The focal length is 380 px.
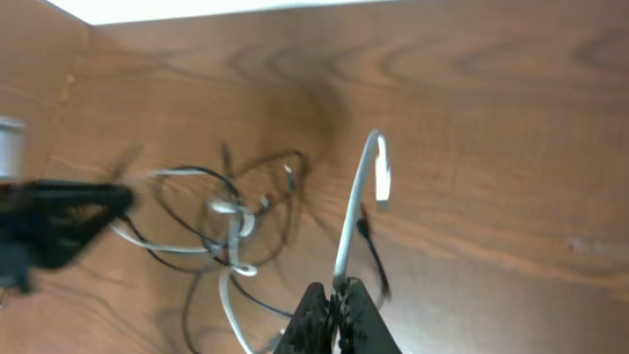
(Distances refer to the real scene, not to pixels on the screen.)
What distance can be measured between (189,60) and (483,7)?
53.2 centimetres

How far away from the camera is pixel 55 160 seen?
90.1 centimetres

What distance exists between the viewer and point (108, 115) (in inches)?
32.82

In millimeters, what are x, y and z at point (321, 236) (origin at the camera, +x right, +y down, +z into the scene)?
(10, 84, 532)

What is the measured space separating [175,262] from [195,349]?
148 mm

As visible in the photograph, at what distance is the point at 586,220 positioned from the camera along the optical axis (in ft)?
1.266

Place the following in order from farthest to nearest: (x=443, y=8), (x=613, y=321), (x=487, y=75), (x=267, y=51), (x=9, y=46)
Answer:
(x=9, y=46) → (x=267, y=51) → (x=443, y=8) → (x=487, y=75) → (x=613, y=321)

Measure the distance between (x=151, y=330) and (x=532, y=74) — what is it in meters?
0.699

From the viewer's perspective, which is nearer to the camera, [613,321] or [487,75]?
[613,321]

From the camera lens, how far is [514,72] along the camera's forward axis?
449mm

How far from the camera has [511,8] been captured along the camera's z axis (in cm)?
46.5

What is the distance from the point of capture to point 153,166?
729 millimetres

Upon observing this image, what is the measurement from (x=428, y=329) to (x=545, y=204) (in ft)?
0.646

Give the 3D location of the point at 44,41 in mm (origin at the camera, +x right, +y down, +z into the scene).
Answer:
(-619, -313, 879)

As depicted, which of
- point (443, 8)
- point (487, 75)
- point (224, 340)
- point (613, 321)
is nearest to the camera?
point (613, 321)

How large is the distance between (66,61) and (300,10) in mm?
645

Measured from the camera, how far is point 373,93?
53.5cm

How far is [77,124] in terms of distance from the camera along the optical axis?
0.884 metres

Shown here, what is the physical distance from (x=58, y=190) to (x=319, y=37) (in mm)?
427

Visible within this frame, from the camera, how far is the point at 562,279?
1.269ft

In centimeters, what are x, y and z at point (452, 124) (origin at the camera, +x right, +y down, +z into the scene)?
(17.6, -6.7, 47.4)

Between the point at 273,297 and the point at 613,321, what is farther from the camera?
the point at 273,297

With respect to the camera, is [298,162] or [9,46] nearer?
[298,162]
